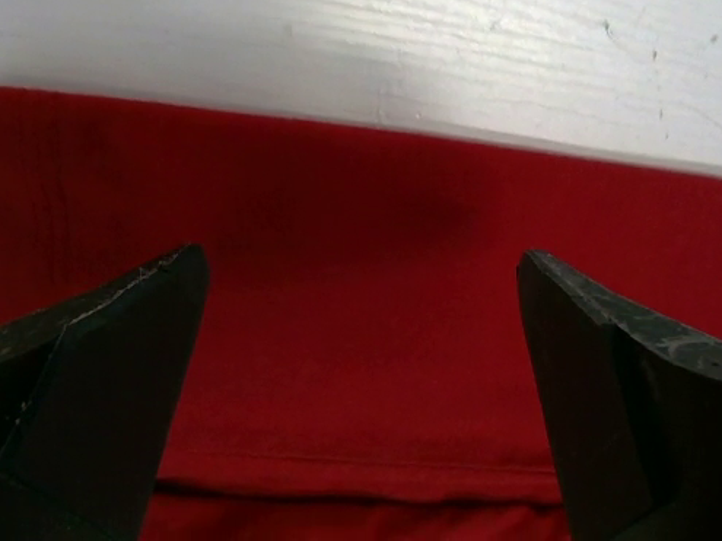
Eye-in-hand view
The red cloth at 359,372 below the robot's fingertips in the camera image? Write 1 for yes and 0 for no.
1
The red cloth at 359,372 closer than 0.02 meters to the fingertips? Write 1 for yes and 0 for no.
0
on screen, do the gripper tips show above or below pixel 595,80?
below
